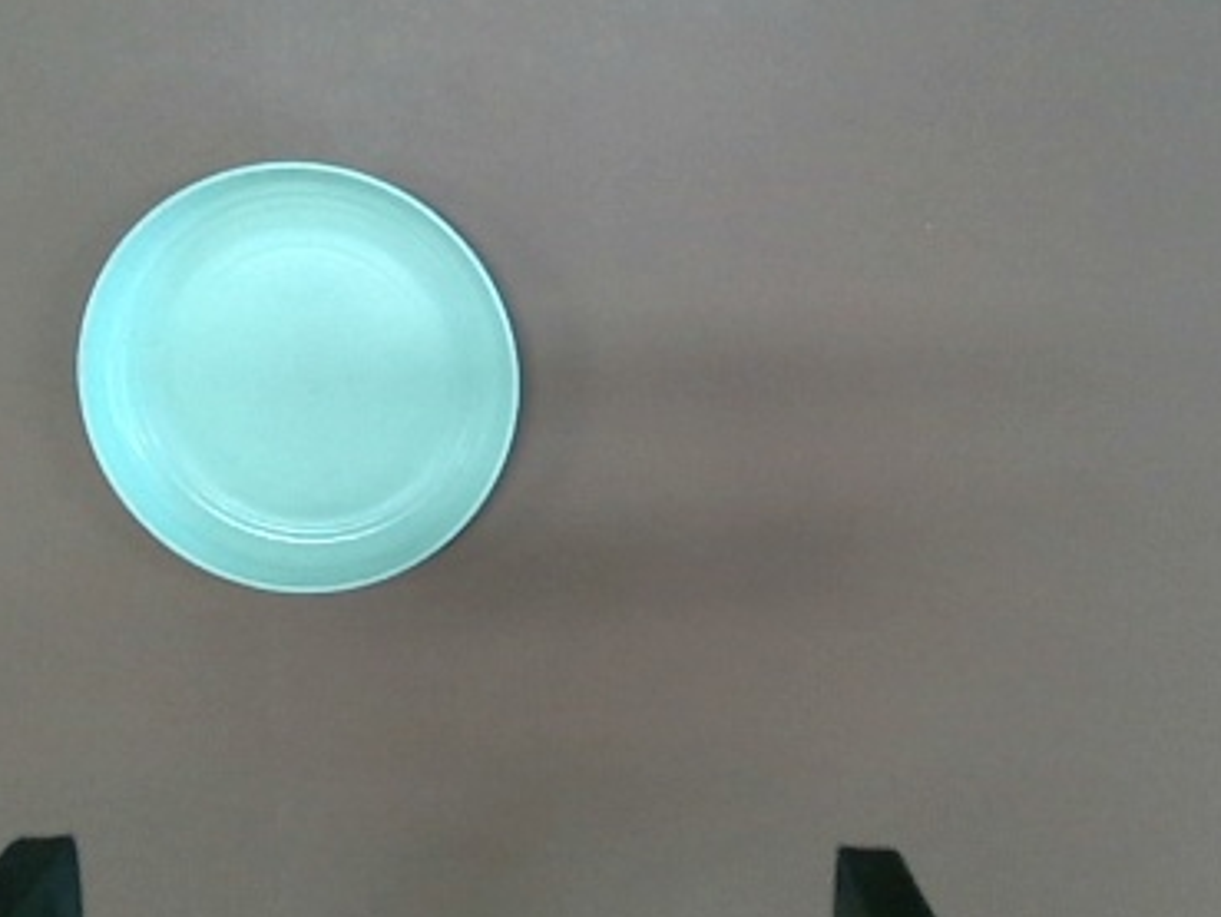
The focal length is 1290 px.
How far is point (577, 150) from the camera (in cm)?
58.3
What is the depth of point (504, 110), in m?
0.579
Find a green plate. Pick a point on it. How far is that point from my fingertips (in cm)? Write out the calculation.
Where the fingertips would meet: pixel (469, 878), depth ≈ 16.4 cm
Green plate: pixel (302, 379), depth ≈ 60.1 cm
Ahead = object depth - fingertip depth = 60.1 - 16.4 = 43.7 cm
Right of the fingertips ≈ -10.7 cm
Down from the fingertips ≈ -7.5 cm
Distance = √(ahead² + right² + down²) = √(43.7² + (-10.7)² + (-7.5)²) = 45.6 cm
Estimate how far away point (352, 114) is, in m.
0.579
